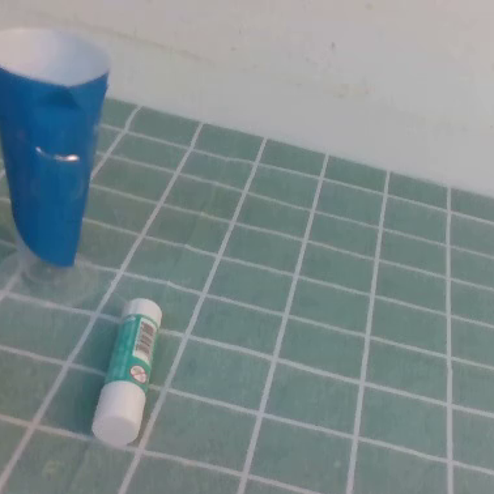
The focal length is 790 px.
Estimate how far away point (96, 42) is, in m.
0.60
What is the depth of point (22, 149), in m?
0.36
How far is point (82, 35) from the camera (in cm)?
59.4
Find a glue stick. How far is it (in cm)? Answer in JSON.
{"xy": [119, 412], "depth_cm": 34.5}
